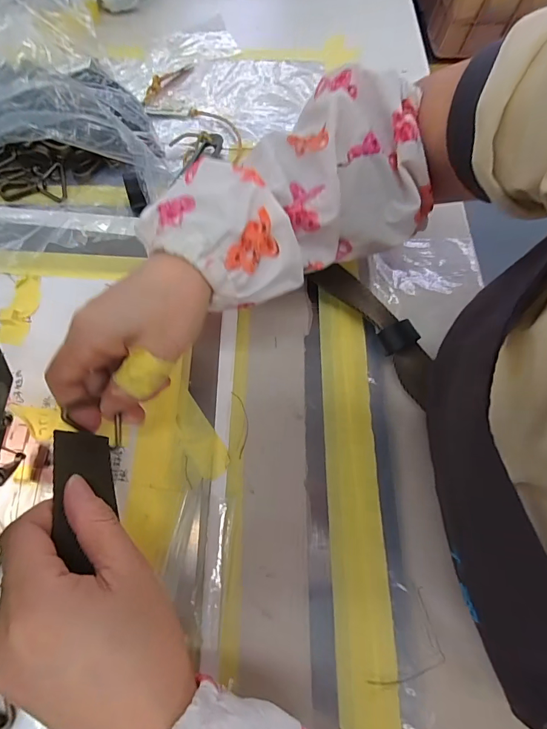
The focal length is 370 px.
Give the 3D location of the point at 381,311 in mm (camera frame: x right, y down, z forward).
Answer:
(80, -40, 313)

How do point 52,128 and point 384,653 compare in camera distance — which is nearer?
point 384,653

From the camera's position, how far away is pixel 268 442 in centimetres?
26.0

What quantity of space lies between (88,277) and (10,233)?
89 mm

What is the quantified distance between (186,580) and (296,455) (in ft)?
0.345

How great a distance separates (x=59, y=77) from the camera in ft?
1.130

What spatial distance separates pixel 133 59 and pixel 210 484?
505 millimetres

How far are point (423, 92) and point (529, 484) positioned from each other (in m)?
0.237

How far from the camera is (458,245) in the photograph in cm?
36.2

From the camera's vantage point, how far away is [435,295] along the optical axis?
1.086ft

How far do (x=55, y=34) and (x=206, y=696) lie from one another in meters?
0.559

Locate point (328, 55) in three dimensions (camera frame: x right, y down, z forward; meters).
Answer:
(0.057, -0.364, 0.478)

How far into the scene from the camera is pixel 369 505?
0.255 meters

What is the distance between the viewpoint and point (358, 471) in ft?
0.868

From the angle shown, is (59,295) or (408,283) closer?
(59,295)

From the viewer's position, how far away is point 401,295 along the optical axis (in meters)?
0.325

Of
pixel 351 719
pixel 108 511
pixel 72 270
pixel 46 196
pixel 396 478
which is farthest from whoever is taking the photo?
pixel 46 196

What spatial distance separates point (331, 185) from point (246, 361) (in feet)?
0.413

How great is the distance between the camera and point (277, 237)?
0.660 feet

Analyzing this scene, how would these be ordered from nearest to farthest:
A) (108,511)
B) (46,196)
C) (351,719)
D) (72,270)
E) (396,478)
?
1. (108,511)
2. (351,719)
3. (396,478)
4. (72,270)
5. (46,196)

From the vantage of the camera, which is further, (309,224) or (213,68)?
(213,68)

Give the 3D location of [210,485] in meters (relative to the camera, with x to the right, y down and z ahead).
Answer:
(-0.044, 0.082, 0.241)

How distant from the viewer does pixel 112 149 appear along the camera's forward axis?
1.104 ft
